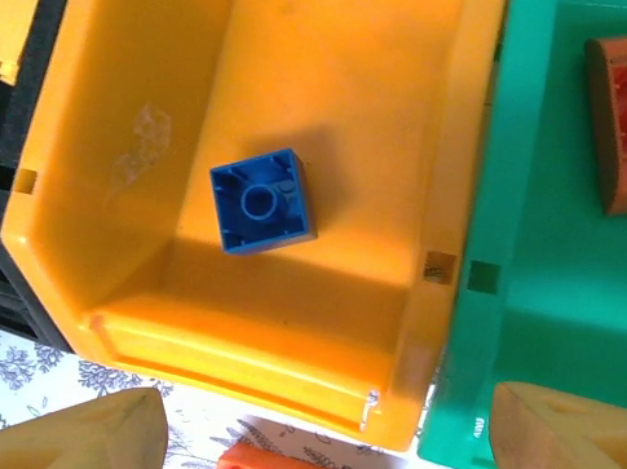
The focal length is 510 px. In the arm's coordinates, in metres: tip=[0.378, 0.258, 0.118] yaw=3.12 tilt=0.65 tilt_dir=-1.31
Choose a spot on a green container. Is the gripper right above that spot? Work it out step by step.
Green container: at (583, 301)
Going straight down, the gripper lands at: (368, 370)
Offset right in the picture ≈ 0.072 m
Offset up in the picture ≈ 0.019 m
Picture right, in the arm's axes = (cos(yaw), sin(yaw)) = (cos(3.12), sin(3.12)) = (-1.000, 0.022)
Picture up, in the arm's axes = (-sin(yaw), cos(yaw)) = (-0.022, -1.000)
Move = offset right × picture right + offset up × picture up = 0.072 × (-1.000, 0.022) + 0.019 × (-0.022, -1.000) = (-0.072, -0.017) m
Goal = tip + move = (0.378, 0.258) + (-0.072, -0.017) = (0.306, 0.241) m
Distance to move = √((-0.072)² + (-0.017)²) = 0.074 m
Lined up (within 0.02 m)? 0.074 ≥ 0.02, so no
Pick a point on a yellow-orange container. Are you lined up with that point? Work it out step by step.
Yellow-orange container: at (230, 32)
Going straight down, the gripper lands at: (368, 370)
Offset right in the picture ≈ -0.058 m
Offset up in the picture ≈ 0.136 m
Picture right, in the arm's axes = (cos(yaw), sin(yaw)) = (cos(3.12), sin(3.12)) = (-1.000, 0.022)
Picture up, in the arm's axes = (-sin(yaw), cos(yaw)) = (-0.022, -1.000)
Move = offset right × picture right + offset up × picture up = -0.058 × (-1.000, 0.022) + 0.136 × (-0.022, -1.000) = (0.055, -0.137) m
Goal = tip + move = (0.378, 0.258) + (0.055, -0.137) = (0.433, 0.121) m
Distance to move = √(0.055² + (-0.137)²) = 0.148 m
Lined up (within 0.02 m)? 0.148 ≥ 0.02, so no
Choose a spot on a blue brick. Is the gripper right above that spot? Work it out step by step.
Blue brick: at (261, 200)
Going straight down, the gripper lands at: (368, 370)
Offset right in the picture ≈ -0.038 m
Offset up in the picture ≈ 0.058 m
Picture right, in the arm's axes = (cos(yaw), sin(yaw)) = (cos(3.12), sin(3.12)) = (-1.000, 0.022)
Picture up, in the arm's axes = (-sin(yaw), cos(yaw)) = (-0.022, -1.000)
Move = offset right × picture right + offset up × picture up = -0.038 × (-1.000, 0.022) + 0.058 × (-0.022, -1.000) = (0.037, -0.059) m
Goal = tip + move = (0.378, 0.258) + (0.037, -0.059) = (0.415, 0.199) m
Distance to move = √(0.037² + (-0.059)²) = 0.070 m
Lined up (within 0.02 m)? 0.070 ≥ 0.02, so no
